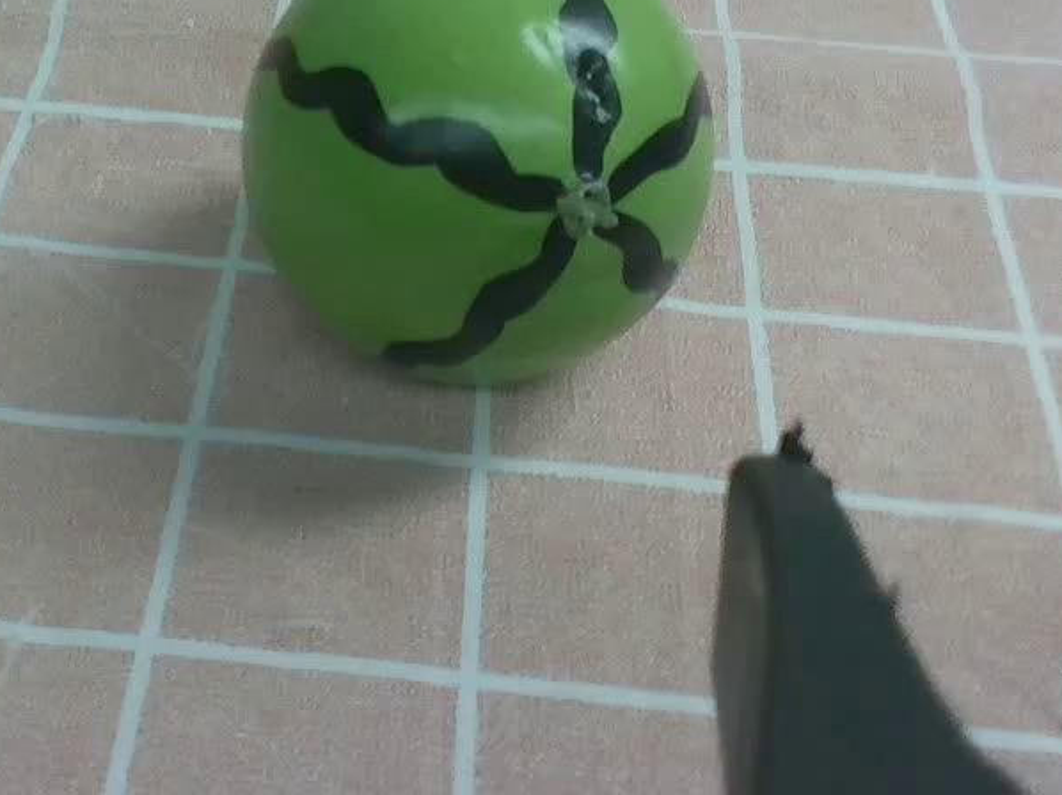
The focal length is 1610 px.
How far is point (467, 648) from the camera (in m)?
0.24
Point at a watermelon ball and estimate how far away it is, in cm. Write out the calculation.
Pixel: (478, 149)
Edges: (244, 149), (714, 149)
Size in the image = 714 - 244 = 470 px
Actual size ≈ 7.2 cm
Distance from the camera = focal length · actual size / size in the image = 1610 · 7.2 / 470 = 24.7 cm
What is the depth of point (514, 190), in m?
0.23
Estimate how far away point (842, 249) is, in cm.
30.1
